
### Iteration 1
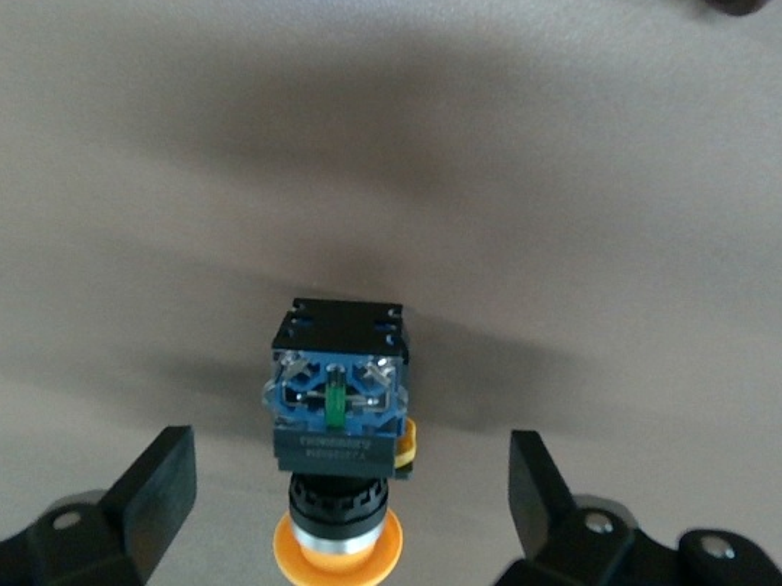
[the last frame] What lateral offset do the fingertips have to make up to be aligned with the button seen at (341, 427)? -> left by 0.3 cm

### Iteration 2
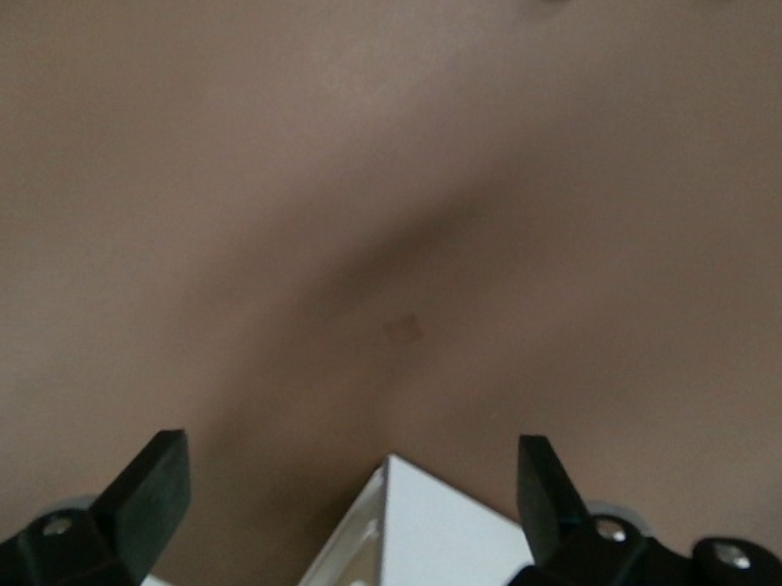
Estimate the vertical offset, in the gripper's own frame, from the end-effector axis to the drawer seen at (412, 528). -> down by 19.5 cm
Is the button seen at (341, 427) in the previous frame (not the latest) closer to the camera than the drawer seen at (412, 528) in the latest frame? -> yep
